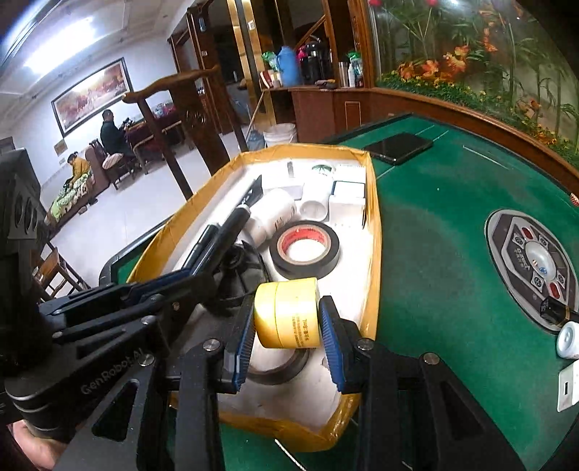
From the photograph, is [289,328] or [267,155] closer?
[289,328]

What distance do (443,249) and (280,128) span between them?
1.951 meters

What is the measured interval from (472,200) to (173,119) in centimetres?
390.1

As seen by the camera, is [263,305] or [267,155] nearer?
[263,305]

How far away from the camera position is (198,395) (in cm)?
5.0

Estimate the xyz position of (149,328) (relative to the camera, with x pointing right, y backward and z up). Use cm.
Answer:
(-5.7, -7.4, -3.5)

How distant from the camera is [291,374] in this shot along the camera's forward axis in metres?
0.123

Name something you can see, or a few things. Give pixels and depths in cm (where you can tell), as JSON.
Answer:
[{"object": "small white bottle", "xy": [568, 339]}, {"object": "dark phone", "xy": [398, 147], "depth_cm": 32.9}, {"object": "yellow jar", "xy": [288, 313], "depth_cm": 10.3}]

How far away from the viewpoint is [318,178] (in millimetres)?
233

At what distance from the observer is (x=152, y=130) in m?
0.521

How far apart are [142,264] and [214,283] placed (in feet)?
0.273

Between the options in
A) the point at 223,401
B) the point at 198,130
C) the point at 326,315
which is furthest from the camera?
the point at 198,130

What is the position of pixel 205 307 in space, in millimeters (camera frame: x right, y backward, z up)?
(-66, -164, -50)

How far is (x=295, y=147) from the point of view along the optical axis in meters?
0.270

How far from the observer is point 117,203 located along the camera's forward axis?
2310 mm

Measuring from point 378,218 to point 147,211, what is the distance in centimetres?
233.4

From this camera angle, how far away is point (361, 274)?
0.172 meters

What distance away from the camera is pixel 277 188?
24.0 cm
